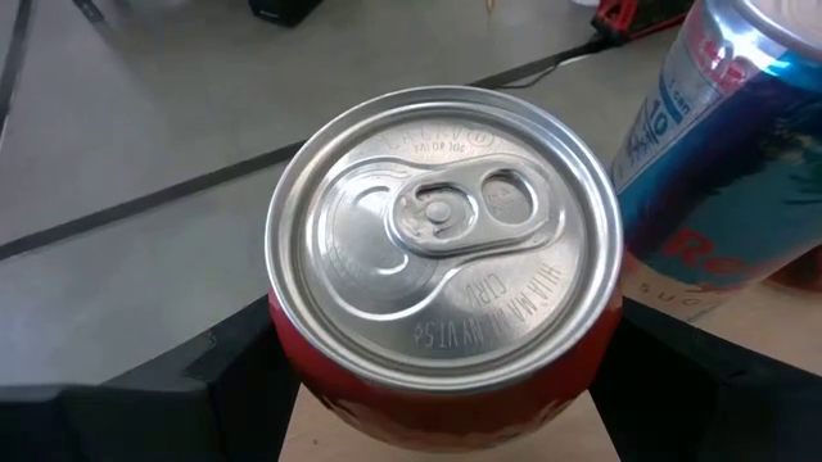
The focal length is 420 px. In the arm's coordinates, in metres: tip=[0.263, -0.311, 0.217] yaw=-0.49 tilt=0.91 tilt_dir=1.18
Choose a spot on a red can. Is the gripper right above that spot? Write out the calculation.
Red can: at (442, 302)
Spot straight below the gripper: (450, 302)
Gap right in the image ~ 0.000 m
Gap up in the image ~ -0.017 m
Image right, in the arm's axes = (cos(yaw), sin(yaw)) = (cos(-0.49), sin(-0.49)) = (0.882, -0.471)
Image up, in the arm's axes = (-sin(yaw), cos(yaw)) = (0.471, 0.882)
Move = gap right * image right + gap up * image up = 0.000 * (0.882, -0.471) + (-0.017) * (0.471, 0.882) = (-0.008, -0.015) m
New position = tip + move = (0.263, -0.311) + (-0.008, -0.015) = (0.255, -0.326) m
Length of the move = sqrt((-0.008)**2 + (-0.015)**2) = 0.017 m
Lined up (within 0.02 m)? 0.017 < 0.02, so yes
